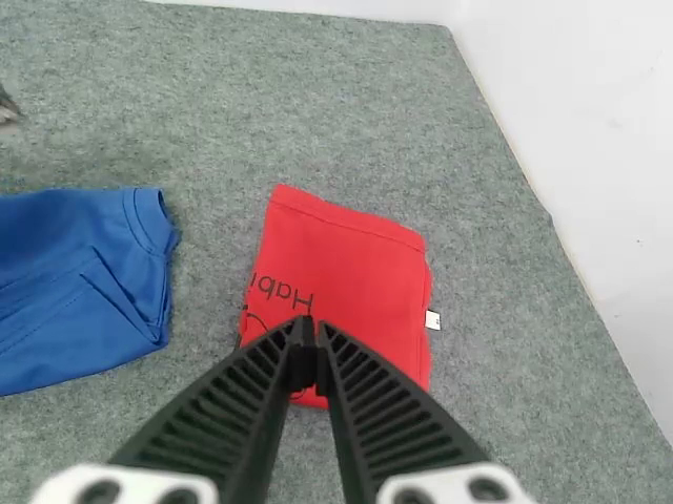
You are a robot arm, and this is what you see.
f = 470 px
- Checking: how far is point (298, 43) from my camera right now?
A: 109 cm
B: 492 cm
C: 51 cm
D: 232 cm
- C: 51 cm
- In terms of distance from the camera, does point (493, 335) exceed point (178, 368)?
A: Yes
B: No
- A: Yes
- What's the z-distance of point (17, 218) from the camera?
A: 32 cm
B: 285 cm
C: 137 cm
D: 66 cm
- A: 32 cm
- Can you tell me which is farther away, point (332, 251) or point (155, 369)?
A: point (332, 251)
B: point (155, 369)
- A: point (332, 251)
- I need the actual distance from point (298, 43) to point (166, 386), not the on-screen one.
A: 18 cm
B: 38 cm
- B: 38 cm
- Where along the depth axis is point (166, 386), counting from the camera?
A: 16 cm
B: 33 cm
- B: 33 cm
